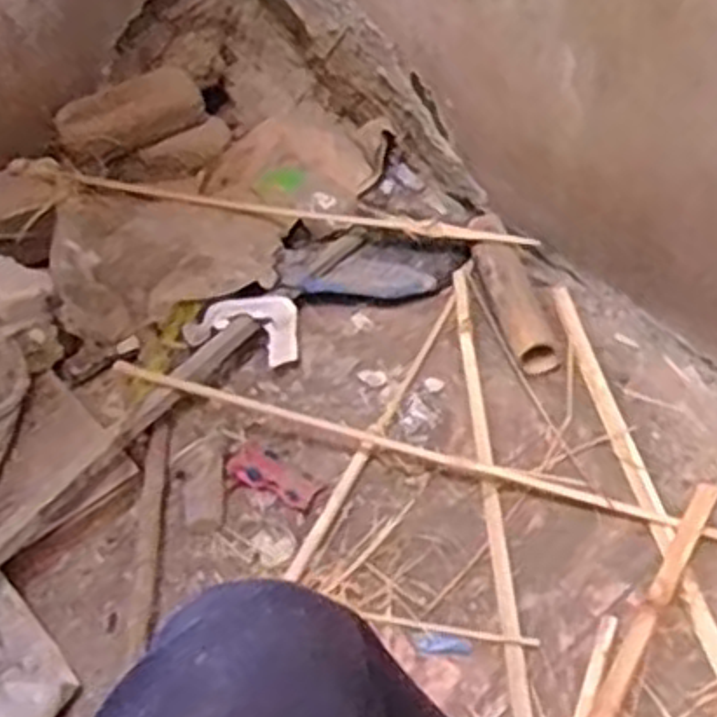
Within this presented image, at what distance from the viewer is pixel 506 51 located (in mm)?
1168

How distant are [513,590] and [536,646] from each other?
6.5 cm

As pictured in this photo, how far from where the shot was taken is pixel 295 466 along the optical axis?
3.998 ft

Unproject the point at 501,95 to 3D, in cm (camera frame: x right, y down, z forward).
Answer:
(17.4, -32.0, 123.7)

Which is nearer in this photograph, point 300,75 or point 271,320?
point 271,320

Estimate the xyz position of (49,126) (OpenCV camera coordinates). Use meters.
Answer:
(-0.449, -0.338, 1.520)

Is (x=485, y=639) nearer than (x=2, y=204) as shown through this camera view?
Yes

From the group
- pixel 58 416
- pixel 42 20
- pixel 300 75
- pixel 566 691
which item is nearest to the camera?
pixel 566 691

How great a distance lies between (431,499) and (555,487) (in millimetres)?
140

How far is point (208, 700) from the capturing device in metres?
0.495

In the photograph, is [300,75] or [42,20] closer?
[42,20]

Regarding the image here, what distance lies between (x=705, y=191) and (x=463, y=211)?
43.1 cm

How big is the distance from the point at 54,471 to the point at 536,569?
21.32 inches

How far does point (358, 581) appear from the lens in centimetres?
110.4

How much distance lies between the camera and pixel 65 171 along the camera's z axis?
57.73 inches

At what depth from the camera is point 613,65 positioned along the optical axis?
1064 mm

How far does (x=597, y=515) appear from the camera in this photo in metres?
1.133

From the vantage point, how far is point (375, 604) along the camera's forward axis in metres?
1.092

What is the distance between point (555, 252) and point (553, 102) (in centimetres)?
24.1

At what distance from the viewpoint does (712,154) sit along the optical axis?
1.038 m

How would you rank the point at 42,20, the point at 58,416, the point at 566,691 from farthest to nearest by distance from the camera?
1. the point at 42,20
2. the point at 58,416
3. the point at 566,691

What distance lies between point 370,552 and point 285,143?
74.0 centimetres

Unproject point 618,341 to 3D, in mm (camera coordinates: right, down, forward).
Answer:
(329, -22, 1298)
